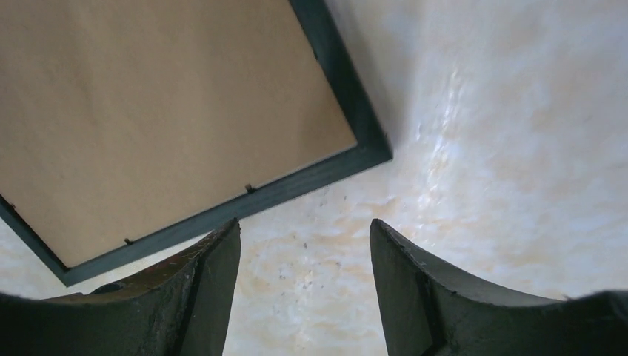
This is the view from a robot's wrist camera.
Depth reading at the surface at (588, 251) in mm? 202
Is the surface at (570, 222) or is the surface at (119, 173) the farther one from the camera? surface at (119, 173)
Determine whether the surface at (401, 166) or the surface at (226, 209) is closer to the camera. surface at (401, 166)
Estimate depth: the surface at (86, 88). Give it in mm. 219
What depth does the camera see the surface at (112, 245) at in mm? 283
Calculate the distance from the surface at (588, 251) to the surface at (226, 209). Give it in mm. 245
